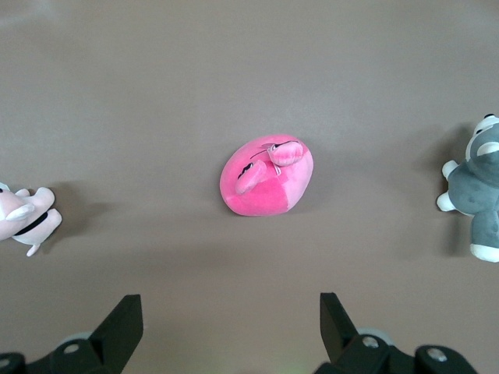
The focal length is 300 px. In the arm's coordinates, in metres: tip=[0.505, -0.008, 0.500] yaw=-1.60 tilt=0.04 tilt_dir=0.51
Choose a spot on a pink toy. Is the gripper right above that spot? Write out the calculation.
Pink toy: pixel (266, 177)
Where the gripper would land: (248, 204)
Gap right in the image ~ 0.032 m
Gap up in the image ~ 0.050 m
Image right, in the arm's axes = (cos(yaw), sin(yaw)) = (cos(-1.60), sin(-1.60)) = (-0.029, -1.000)
Image up, in the arm's axes = (-sin(yaw), cos(yaw)) = (1.000, -0.029)
Move = gap right * image right + gap up * image up = 0.032 * (-0.029, -1.000) + 0.050 * (1.000, -0.029) = (0.049, -0.033) m
New position = tip + move = (0.505, -0.008) + (0.049, -0.033) = (0.554, -0.041) m
Length of the move = sqrt(0.049**2 + (-0.033)**2) = 0.059 m
Lined up (within 0.02 m)? 0.059 >= 0.02, so no
